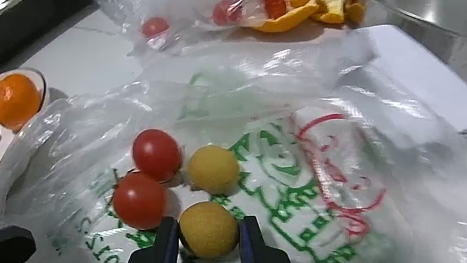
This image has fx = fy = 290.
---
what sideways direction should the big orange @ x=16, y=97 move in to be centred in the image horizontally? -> right
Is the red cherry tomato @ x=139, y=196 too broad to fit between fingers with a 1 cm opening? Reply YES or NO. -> YES
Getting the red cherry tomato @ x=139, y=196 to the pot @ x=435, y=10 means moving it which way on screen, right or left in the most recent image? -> right
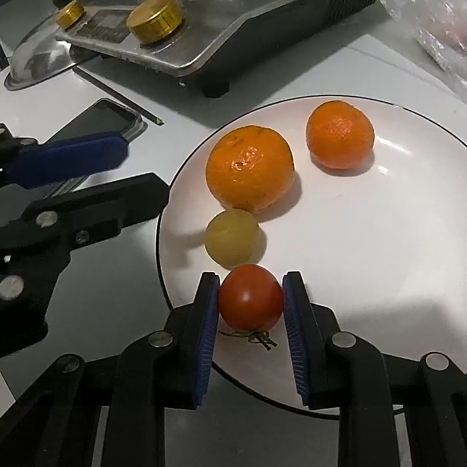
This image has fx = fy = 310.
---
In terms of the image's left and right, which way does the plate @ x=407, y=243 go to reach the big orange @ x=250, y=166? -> left
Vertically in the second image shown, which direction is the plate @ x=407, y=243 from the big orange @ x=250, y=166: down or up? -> down
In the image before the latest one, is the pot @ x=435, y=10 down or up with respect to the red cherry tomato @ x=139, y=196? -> up
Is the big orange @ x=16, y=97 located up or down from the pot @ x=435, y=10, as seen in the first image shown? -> down
